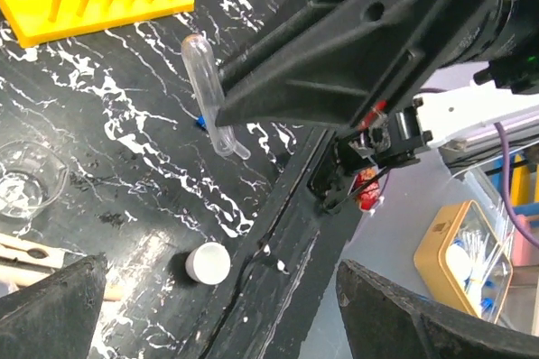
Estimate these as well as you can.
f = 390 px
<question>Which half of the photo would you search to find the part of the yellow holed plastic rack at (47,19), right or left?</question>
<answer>Left</answer>
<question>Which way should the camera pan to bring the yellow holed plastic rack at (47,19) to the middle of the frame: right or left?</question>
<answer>Left</answer>
